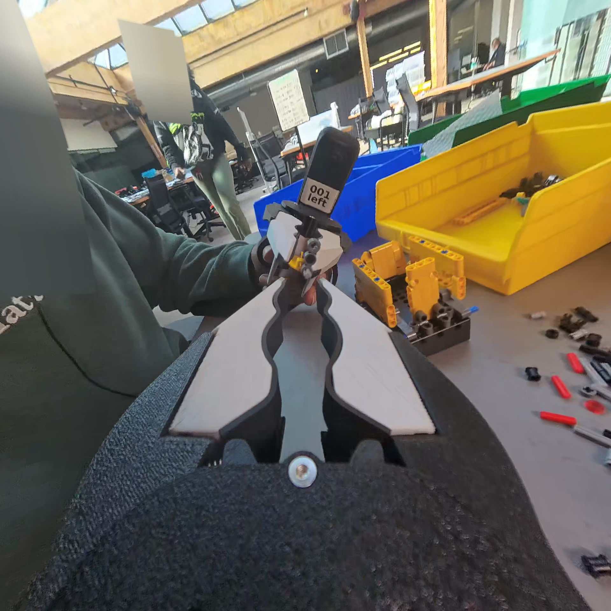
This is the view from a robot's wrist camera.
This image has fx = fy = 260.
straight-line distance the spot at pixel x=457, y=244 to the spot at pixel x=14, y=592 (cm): 41
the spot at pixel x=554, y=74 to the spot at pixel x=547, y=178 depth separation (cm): 345
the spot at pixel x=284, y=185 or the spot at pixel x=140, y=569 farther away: spot at pixel x=284, y=185
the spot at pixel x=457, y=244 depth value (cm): 26
